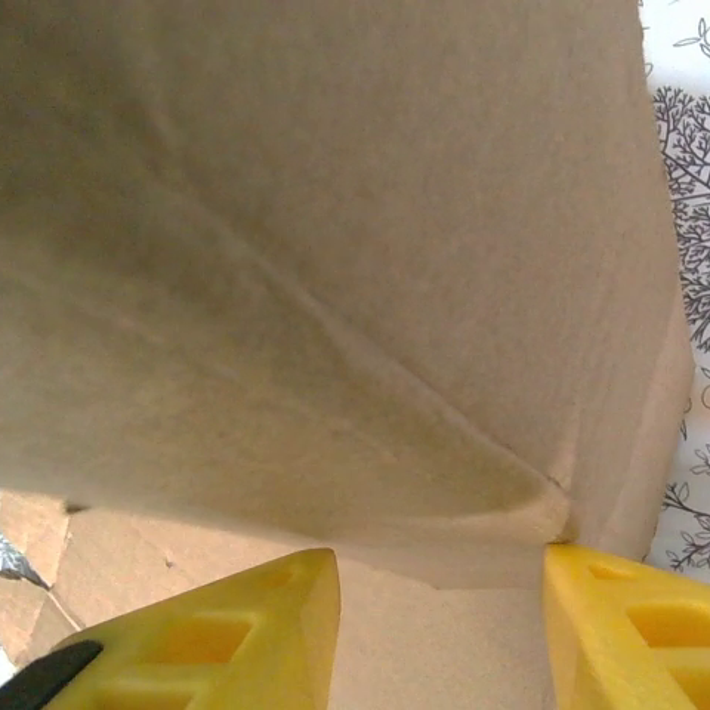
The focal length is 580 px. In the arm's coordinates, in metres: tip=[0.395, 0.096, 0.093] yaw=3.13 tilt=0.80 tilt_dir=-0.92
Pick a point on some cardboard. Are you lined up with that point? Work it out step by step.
Cardboard: at (420, 647)
Spot straight below the gripper: (473, 562)
Offset right in the picture ~ -0.059 m
Offset up in the picture ~ -0.042 m
Picture right, in the arm's axes = (cos(yaw), sin(yaw)) = (cos(3.13), sin(3.13)) = (-1.000, 0.012)
Picture up, in the arm's axes = (-sin(yaw), cos(yaw)) = (-0.012, -1.000)
Move = offset right * picture right + offset up * picture up = -0.059 * (-1.000, 0.012) + (-0.042) * (-0.012, -1.000) = (0.060, 0.041) m
Goal = tip + move = (0.395, 0.096) + (0.060, 0.041) = (0.455, 0.137) m
Distance to move = sqrt(0.060**2 + 0.041**2) = 0.073 m
Lined up (within 0.02 m)? 0.073 >= 0.02, so no
